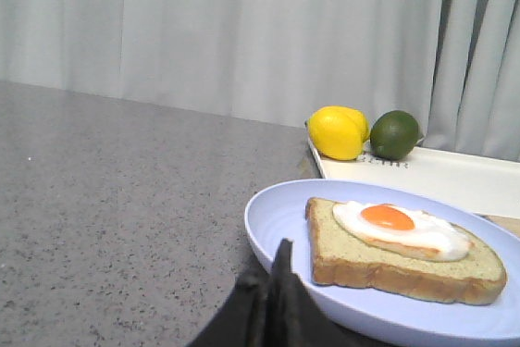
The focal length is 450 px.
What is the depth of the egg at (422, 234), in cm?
32.5
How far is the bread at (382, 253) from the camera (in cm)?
30.8
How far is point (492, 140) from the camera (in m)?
0.81
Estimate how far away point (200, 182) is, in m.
0.46
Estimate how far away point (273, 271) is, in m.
0.12
